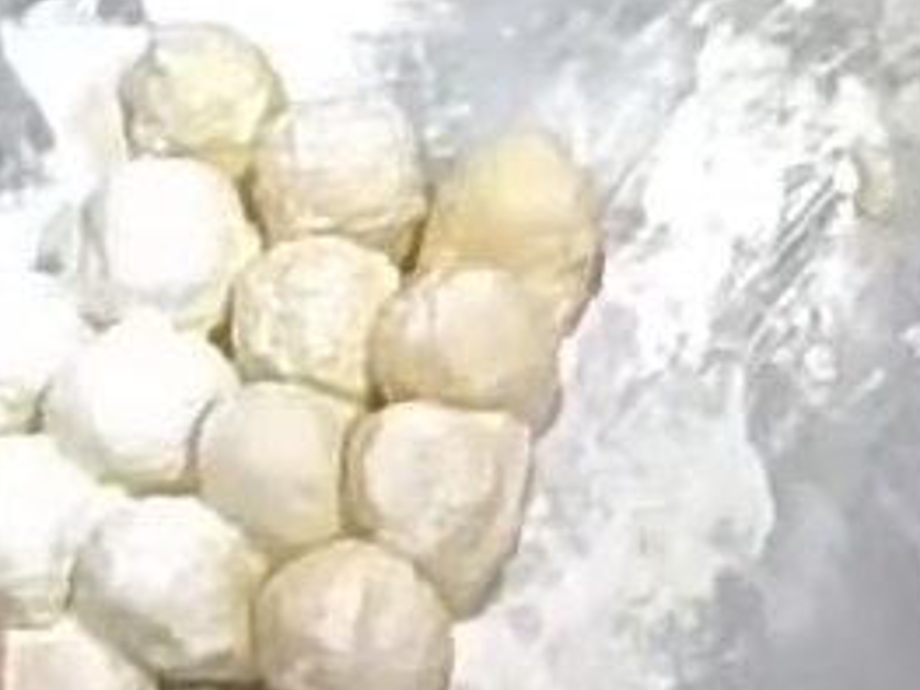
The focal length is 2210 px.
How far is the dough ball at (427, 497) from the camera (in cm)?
68.4
